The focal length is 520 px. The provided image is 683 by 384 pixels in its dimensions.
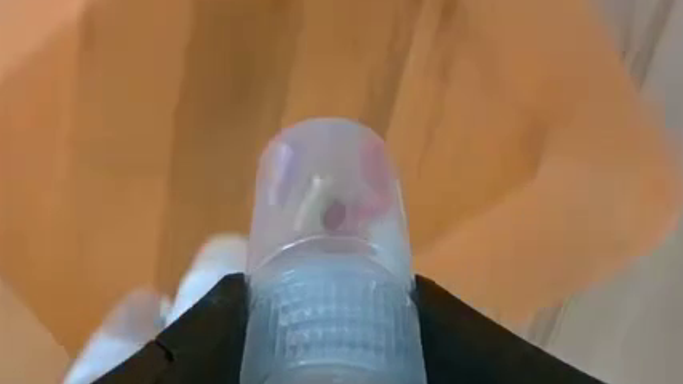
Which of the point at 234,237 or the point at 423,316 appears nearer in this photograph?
the point at 423,316

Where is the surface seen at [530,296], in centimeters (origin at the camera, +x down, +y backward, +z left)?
(4.9, -25.1, -8.8)

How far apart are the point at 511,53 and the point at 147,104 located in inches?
6.05

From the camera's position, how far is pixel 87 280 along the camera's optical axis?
0.765ft

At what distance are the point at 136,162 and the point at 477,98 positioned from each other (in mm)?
150

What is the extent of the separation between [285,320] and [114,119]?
6.49 inches

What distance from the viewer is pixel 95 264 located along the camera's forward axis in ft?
0.760

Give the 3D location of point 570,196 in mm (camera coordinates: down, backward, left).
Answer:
(2, -241, -100)

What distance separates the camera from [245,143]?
0.225 m

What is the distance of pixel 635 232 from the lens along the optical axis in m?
0.249

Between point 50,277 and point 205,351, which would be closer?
point 205,351

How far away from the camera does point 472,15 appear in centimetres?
21.9

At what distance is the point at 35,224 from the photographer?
22.5 centimetres

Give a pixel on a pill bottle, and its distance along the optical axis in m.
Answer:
(330, 284), 0.093 m

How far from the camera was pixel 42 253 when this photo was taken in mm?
228

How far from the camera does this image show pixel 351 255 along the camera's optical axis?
9.8 centimetres

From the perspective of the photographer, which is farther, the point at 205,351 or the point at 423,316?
the point at 423,316

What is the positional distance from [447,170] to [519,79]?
4.7 cm
